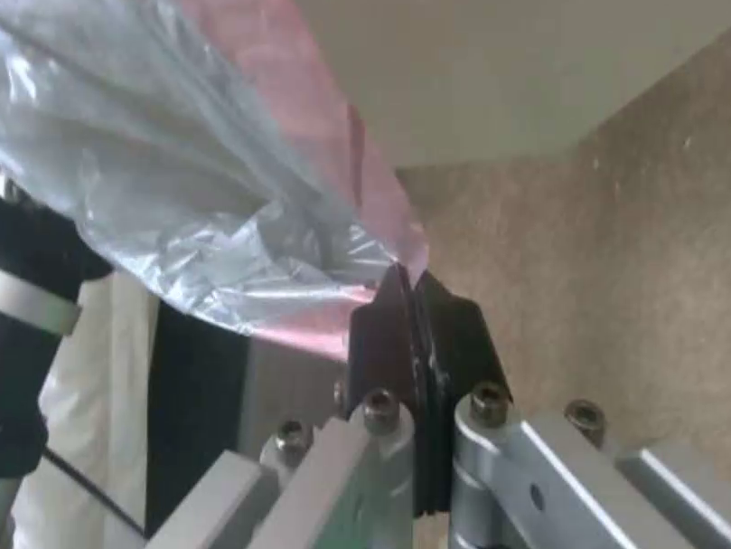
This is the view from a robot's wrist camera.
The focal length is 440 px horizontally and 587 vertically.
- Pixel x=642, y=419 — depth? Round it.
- 0.44 m from the camera.
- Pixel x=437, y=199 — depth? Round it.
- 0.67 m from the camera.
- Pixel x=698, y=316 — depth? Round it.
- 0.42 m from the camera.
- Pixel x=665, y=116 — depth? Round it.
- 0.47 m from the camera.
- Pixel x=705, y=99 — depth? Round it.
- 0.44 m from the camera.
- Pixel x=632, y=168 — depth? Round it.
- 0.48 m from the camera.
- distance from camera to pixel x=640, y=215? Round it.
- It's 0.47 m away.
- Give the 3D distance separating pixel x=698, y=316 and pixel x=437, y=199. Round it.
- That's roughly 0.35 m.
